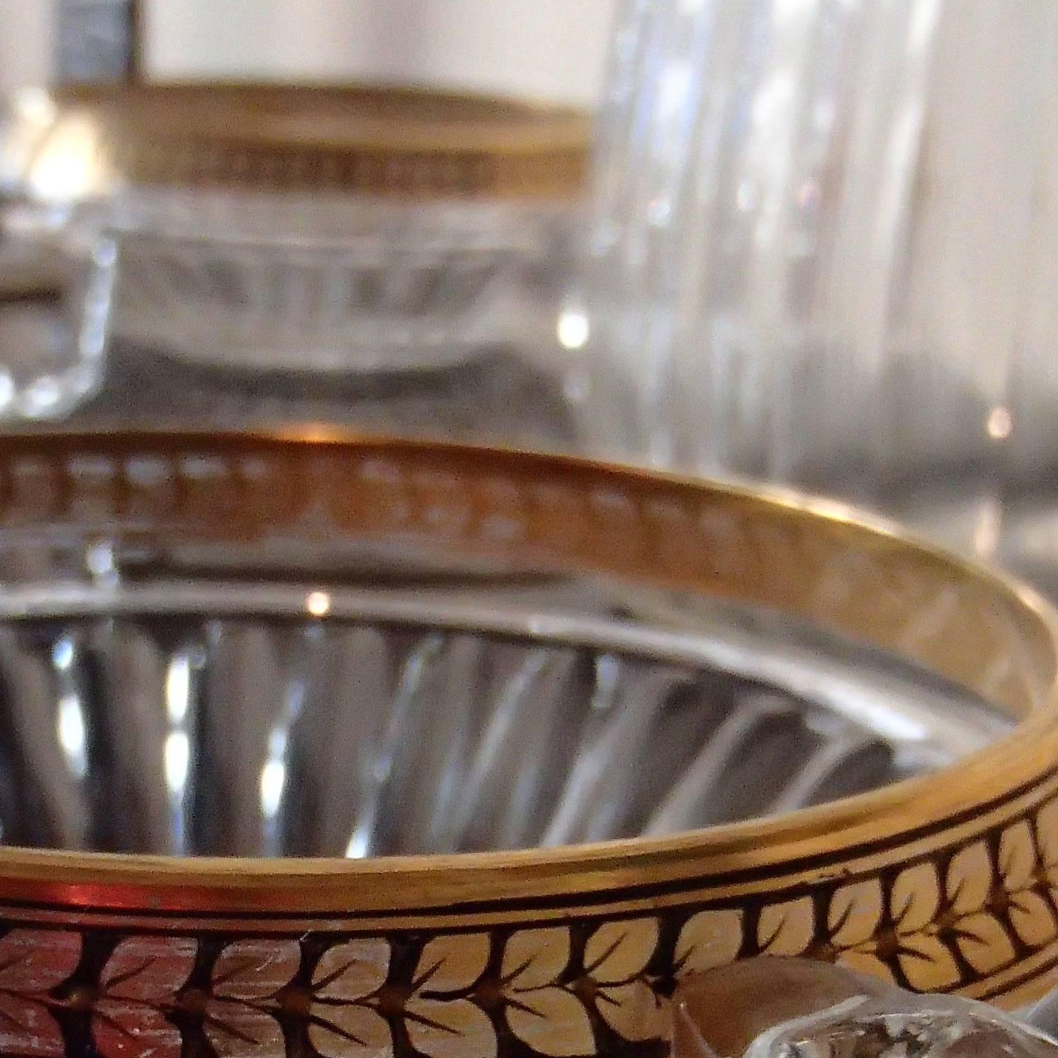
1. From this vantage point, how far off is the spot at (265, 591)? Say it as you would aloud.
fifty centimetres
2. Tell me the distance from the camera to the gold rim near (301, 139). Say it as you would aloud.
sixty-four centimetres
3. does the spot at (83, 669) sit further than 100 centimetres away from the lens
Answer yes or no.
no
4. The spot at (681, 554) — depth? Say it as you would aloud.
forty-eight centimetres
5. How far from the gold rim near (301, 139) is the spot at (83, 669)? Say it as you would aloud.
seventeen centimetres
